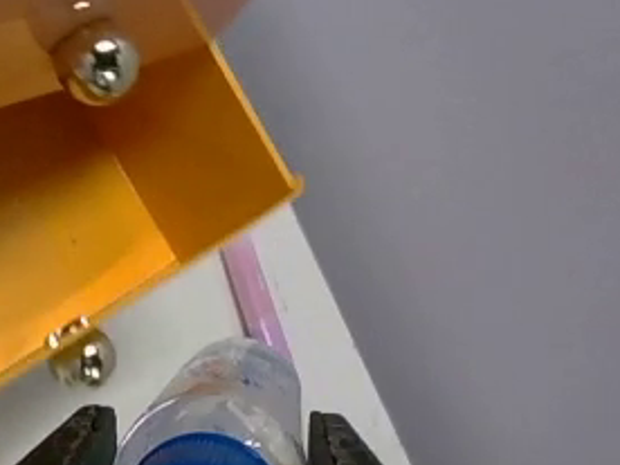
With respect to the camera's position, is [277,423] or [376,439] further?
[376,439]

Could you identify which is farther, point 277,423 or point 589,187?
point 589,187

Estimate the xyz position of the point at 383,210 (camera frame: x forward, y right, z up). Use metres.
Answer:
(0.669, 0.053, 0.015)

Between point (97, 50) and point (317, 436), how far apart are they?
0.148 m

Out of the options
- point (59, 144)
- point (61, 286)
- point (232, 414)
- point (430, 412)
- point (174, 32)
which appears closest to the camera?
point (232, 414)

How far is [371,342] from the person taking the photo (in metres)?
0.669

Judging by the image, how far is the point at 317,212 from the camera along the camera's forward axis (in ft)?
2.250

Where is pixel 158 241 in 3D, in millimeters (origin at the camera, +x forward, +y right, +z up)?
(391, -68, -4)

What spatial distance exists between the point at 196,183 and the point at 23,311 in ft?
0.306

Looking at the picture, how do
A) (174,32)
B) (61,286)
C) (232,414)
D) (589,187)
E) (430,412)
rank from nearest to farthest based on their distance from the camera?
(232,414) < (174,32) < (61,286) < (589,187) < (430,412)

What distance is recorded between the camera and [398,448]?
641 mm

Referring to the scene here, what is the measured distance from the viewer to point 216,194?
0.374 metres

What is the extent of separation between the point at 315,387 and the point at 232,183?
26.1 centimetres

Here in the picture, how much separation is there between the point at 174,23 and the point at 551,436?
18.55 inches

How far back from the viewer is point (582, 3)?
0.570 m

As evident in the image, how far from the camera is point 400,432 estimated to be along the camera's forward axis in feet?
2.171

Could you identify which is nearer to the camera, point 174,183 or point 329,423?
point 329,423

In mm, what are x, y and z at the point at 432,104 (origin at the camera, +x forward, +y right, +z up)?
(632, 83, 87)

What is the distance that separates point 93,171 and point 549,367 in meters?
0.382

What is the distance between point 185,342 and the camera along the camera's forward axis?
0.521 m

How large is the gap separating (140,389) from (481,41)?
321 millimetres

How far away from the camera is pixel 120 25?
249mm

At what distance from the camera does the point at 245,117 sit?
35.8 centimetres
